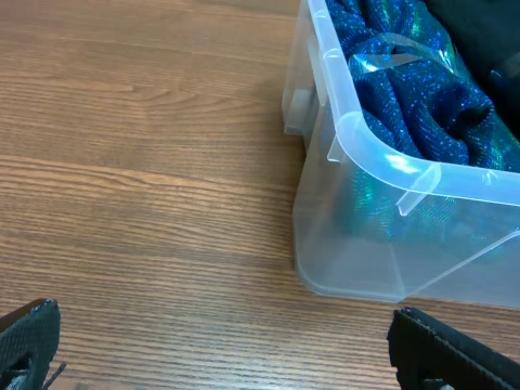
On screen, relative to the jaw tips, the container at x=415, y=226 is higher.
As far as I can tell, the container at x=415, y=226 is 17 centimeters from the camera.
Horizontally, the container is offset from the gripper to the right.
